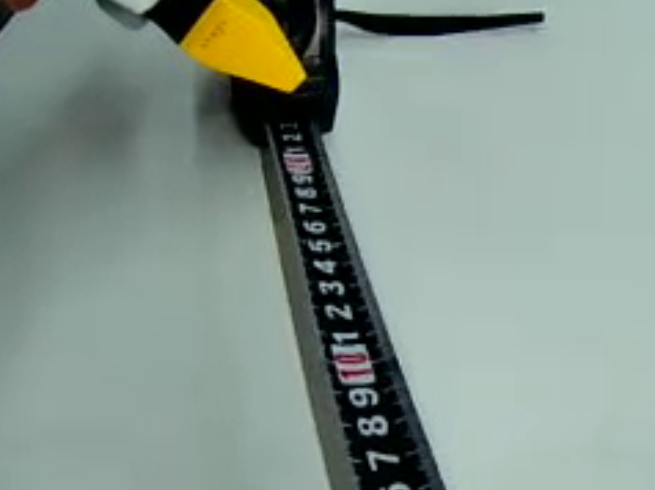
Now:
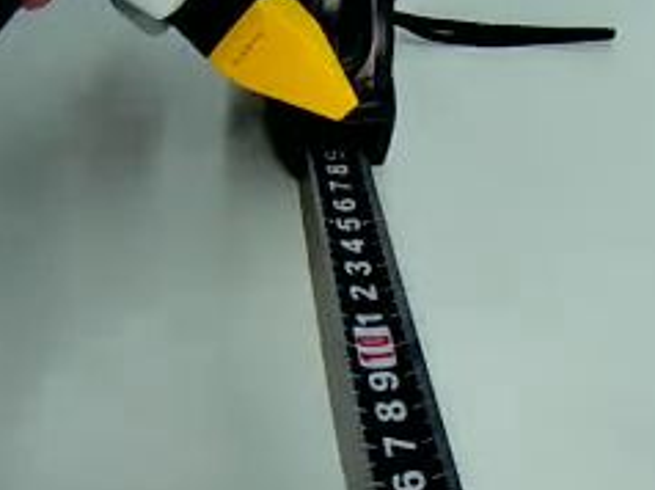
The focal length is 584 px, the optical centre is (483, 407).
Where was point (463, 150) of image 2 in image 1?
[414, 129]
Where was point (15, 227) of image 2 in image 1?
[7, 217]
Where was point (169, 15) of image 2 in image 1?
[146, 10]
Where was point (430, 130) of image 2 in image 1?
[384, 115]
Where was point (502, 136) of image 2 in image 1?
[450, 117]
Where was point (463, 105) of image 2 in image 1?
[415, 93]
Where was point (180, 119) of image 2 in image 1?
[157, 118]
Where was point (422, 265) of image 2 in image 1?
[374, 225]
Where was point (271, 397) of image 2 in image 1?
[236, 340]
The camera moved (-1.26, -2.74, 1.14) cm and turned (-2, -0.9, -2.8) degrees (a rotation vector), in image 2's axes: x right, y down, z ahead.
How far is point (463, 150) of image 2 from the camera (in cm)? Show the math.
Match in image 1: (414, 129)
Lens distortion: too large to triangulate
Depth by eye ≈ 21.7 cm
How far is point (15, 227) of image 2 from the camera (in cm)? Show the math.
Match in image 1: (7, 217)
Lens distortion: too large to triangulate
Depth by eye ≈ 17.3 cm
